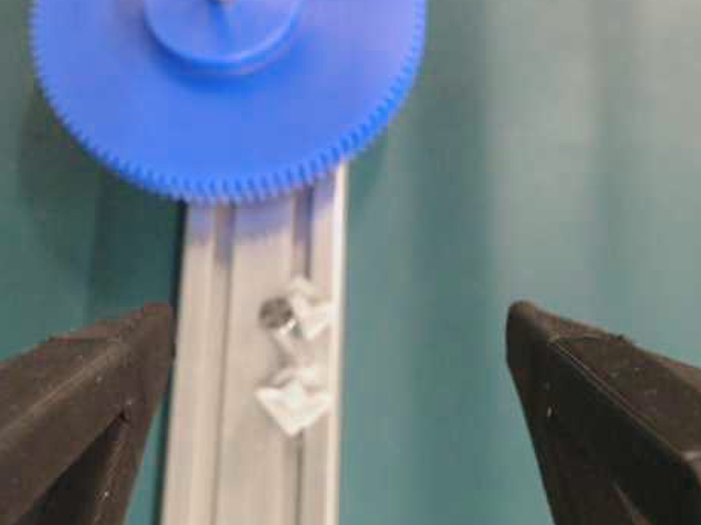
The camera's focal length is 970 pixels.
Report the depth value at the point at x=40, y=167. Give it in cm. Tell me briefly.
Relative to the camera, the point at x=40, y=167 sits at a depth of 41.2 centimetres.
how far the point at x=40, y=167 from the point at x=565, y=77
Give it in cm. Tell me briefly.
The 3D distance between the point at x=40, y=167 and the point at x=565, y=77 comes to 22.4 centimetres.
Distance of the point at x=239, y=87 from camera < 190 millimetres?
no
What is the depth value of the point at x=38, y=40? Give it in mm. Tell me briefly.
Along the camera's viewing axis, the point at x=38, y=40 is 387 millimetres out.
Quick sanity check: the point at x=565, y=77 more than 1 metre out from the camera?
no
